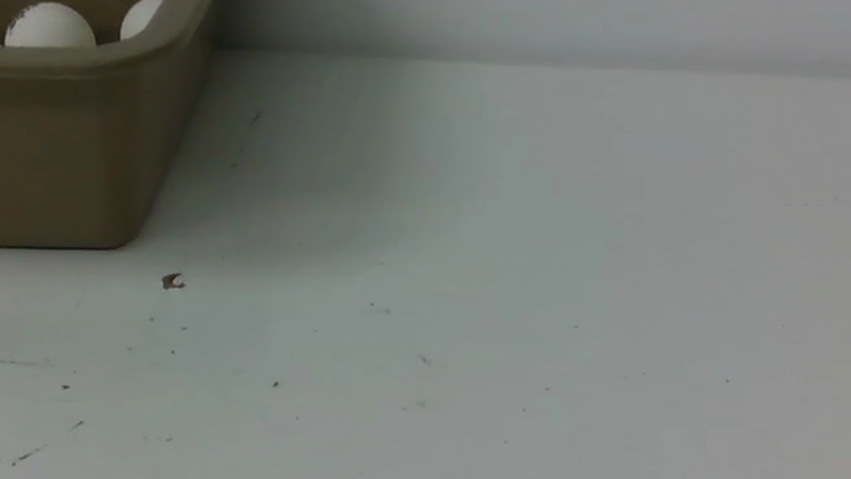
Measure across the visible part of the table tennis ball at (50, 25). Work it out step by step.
Physical size ≈ 3.4 cm
Opposite edges: (11, 25), (88, 25)
Size in pixels = 88 - 11 = 77 px
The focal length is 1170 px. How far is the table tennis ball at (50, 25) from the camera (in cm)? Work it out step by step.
Distance from the camera = focal length × physical size / size in pixels = 1170 × 3.4 / 77 = 51.7 cm
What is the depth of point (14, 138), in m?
0.397
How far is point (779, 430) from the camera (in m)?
0.353
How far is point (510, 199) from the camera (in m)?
0.470
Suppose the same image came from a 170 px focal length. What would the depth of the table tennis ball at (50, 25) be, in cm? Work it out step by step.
Distance from the camera = focal length × physical size / size in pixels = 170 × 3.4 / 77 = 7.5 cm
